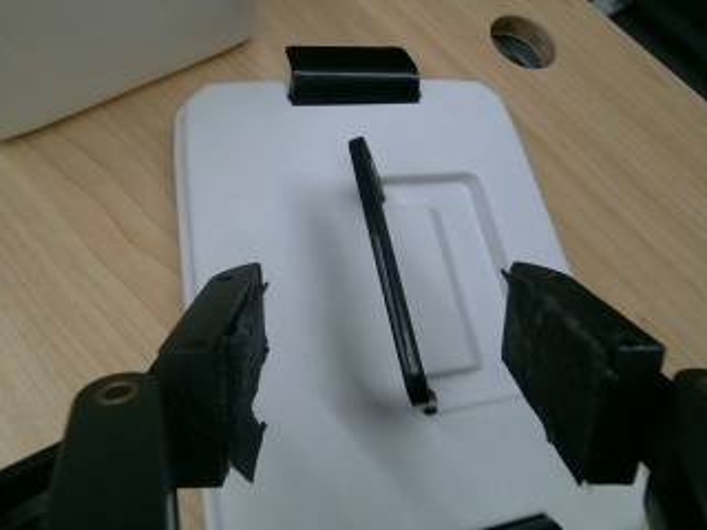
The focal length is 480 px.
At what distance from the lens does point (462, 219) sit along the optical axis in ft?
0.804

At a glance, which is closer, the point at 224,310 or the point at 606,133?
the point at 224,310

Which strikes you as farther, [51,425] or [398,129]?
[398,129]

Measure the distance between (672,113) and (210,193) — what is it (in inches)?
12.84

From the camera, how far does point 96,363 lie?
0.198 metres

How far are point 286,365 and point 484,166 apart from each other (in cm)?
15.1

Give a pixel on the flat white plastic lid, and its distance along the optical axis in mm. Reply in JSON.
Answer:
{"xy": [294, 219], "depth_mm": 217}

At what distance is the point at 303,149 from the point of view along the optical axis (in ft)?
0.772

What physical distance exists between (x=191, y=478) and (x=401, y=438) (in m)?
0.126

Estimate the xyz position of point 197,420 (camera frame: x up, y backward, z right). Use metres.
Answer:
(-0.023, -0.070, -0.023)

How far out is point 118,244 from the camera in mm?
220

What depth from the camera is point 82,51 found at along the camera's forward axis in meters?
0.208

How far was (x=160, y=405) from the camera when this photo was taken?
64 mm

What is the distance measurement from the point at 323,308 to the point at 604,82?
276mm

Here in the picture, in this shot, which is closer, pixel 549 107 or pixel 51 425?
pixel 51 425

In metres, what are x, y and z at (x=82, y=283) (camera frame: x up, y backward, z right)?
(-0.008, -0.209, -0.120)

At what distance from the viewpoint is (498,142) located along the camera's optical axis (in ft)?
0.875

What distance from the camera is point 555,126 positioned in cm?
31.2
